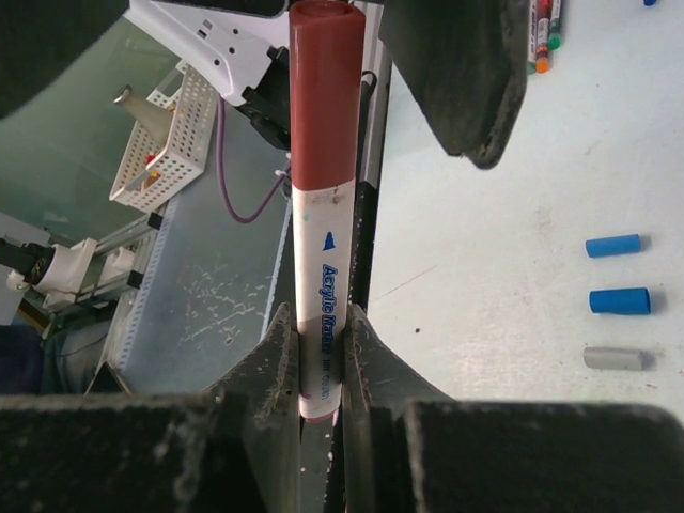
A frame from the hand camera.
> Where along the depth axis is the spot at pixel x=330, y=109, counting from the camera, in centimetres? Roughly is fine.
7 cm.
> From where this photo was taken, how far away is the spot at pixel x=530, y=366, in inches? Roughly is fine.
13 in.
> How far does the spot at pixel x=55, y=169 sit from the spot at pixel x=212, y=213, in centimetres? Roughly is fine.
128 cm.
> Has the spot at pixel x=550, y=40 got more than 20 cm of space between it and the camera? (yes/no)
Yes.
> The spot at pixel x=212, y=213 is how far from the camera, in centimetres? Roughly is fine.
74 cm.
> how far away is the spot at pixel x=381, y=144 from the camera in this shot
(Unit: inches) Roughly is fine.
21 in.
